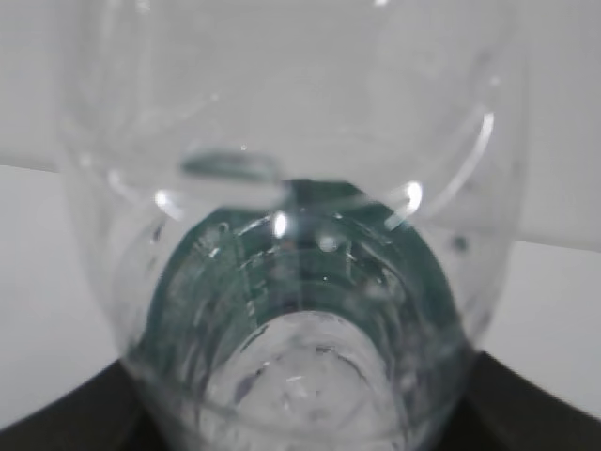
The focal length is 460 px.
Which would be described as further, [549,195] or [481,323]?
[549,195]

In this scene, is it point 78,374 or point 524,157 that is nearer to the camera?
point 78,374

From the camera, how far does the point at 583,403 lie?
32.8cm

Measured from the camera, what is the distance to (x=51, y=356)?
0.318 metres

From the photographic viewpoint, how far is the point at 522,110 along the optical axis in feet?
1.477

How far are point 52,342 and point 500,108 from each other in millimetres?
435

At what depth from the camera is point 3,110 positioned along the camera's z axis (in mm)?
499

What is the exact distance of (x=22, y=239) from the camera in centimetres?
42.0

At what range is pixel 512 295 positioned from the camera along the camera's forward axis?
0.420 meters

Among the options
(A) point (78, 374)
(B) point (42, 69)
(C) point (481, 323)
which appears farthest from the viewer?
(B) point (42, 69)

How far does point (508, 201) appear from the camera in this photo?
1.611 ft

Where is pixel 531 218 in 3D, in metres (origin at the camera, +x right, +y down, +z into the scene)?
(0.253, 0.010, 0.513)

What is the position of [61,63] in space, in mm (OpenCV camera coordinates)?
(-241, -145, 464)

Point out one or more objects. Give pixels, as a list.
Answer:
- bottle (292, 236)

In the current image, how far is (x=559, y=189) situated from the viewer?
49.1 cm

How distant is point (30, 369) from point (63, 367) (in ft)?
0.066

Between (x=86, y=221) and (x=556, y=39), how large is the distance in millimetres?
462

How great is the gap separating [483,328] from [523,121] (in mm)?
209
